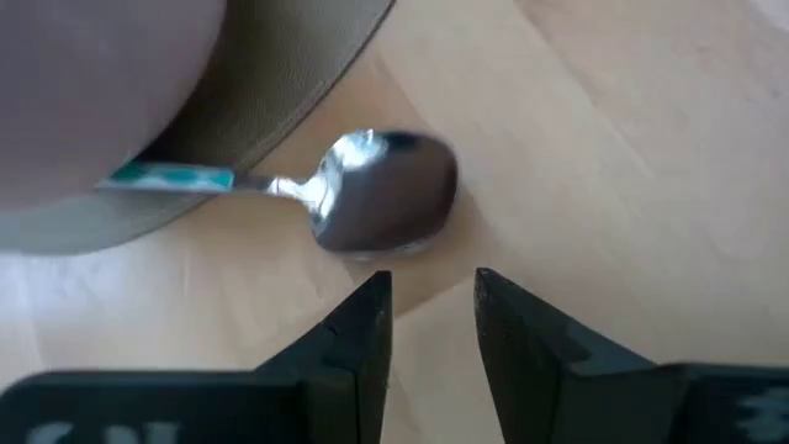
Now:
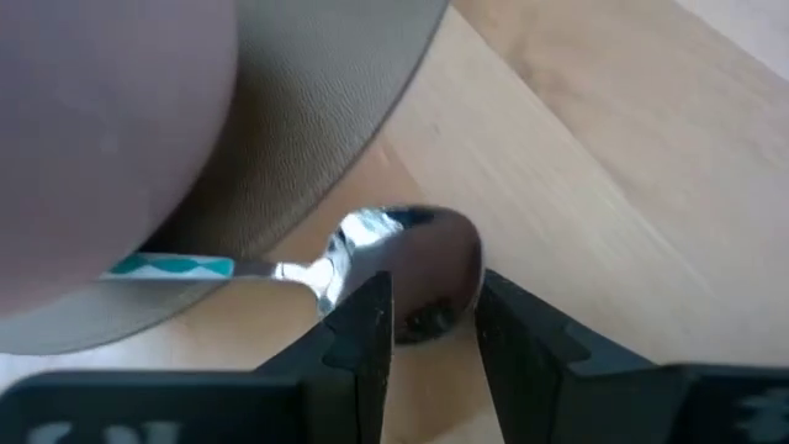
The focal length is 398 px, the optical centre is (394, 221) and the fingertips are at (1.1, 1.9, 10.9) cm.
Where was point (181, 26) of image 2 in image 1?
out of view
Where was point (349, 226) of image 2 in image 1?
[340, 145]
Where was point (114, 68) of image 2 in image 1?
out of view
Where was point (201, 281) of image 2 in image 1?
[203, 192]
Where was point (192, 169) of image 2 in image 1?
[186, 86]
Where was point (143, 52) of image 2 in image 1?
out of view
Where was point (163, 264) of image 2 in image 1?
[165, 175]
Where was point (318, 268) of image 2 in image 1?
[311, 184]
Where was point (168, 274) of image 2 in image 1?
[170, 186]
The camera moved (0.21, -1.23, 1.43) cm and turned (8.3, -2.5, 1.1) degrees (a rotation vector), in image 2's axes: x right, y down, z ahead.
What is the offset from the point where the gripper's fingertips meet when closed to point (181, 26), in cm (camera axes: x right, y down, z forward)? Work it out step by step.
Same point in image 1: out of view, so can't triangulate
Depth ≈ 10.3 cm
Right of the camera = (x - centre x) · depth / focal length = (181 - 394) · 10.3 / 398 = -5.5 cm
Down from the camera = (y - centre y) · depth / focal length = (26 - 221) · 10.3 / 398 = -5.0 cm
From the fingertips = (right, down, depth) - fingertips = (-5.5, -5.0, 10.3) - (1.1, 1.9, 10.9) = (-6.6, -6.9, -0.6) cm
Between the fingers? no
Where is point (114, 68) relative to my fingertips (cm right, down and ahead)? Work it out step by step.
Same point in image 1: out of view, so can't triangulate
Depth ≈ 8.9 cm
Right of the camera = (x - centre x) · depth / focal length = (114 - 394) · 8.9 / 398 = -6.3 cm
Down from the camera = (y - centre y) · depth / focal length = (68 - 221) · 8.9 / 398 = -3.4 cm
From the fingertips = (right, down, depth) - fingertips = (-6.3, -3.4, 8.9) - (1.1, 1.9, 10.9) = (-7.4, -5.3, -2.0) cm
Between the fingers? no
